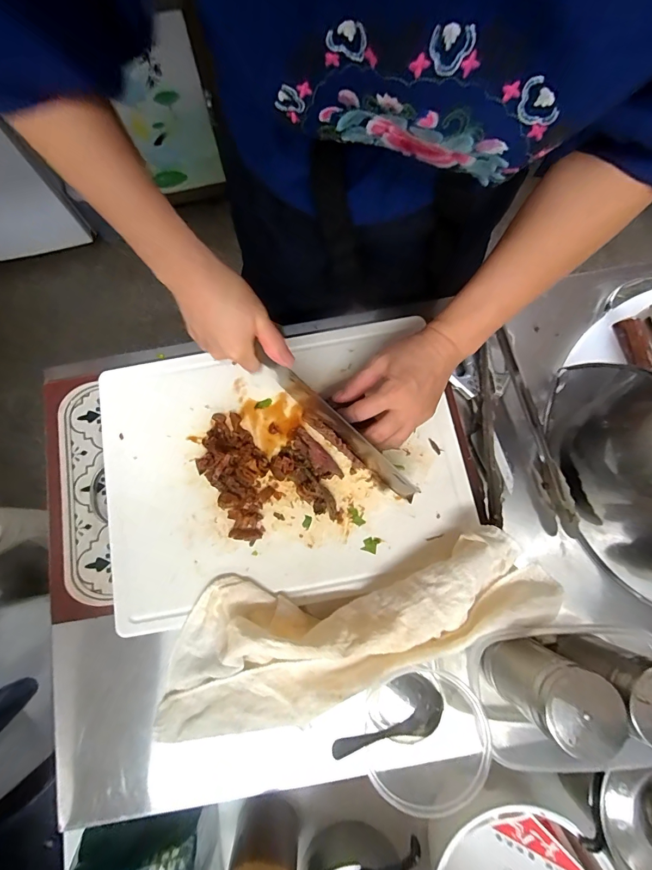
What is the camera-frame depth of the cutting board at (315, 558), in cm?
44.2
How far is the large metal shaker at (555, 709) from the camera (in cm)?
34.6
